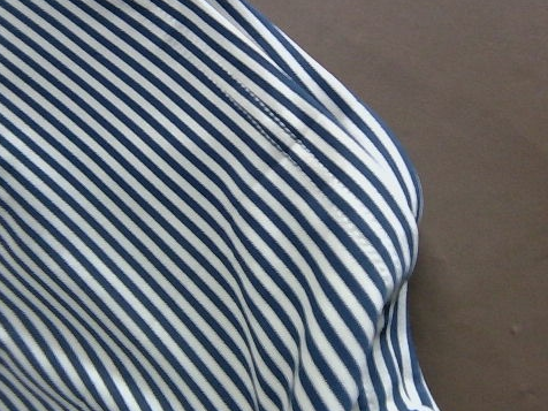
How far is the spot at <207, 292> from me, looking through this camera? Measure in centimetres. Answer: approximately 19.4 cm
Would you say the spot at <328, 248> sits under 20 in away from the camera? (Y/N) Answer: Y
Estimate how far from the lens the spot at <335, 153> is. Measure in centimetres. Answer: approximately 18.7 cm
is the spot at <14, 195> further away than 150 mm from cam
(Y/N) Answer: Y
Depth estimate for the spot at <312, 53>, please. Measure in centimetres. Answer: approximately 20.8 cm
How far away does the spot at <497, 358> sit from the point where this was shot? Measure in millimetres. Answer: approximately 199 mm
